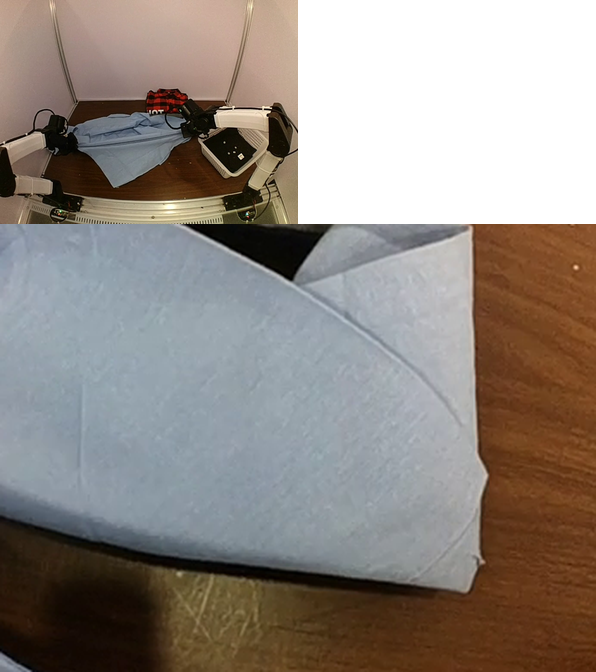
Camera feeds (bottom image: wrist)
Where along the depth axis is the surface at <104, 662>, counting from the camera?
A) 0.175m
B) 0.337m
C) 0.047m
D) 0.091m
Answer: A) 0.175m
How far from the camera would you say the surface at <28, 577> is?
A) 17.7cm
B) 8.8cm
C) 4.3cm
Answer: A) 17.7cm
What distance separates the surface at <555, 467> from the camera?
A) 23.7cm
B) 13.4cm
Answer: A) 23.7cm
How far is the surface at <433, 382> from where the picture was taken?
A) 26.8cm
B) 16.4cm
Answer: B) 16.4cm
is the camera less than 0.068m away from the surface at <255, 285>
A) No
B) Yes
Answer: A) No
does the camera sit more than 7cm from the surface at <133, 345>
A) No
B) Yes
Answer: B) Yes
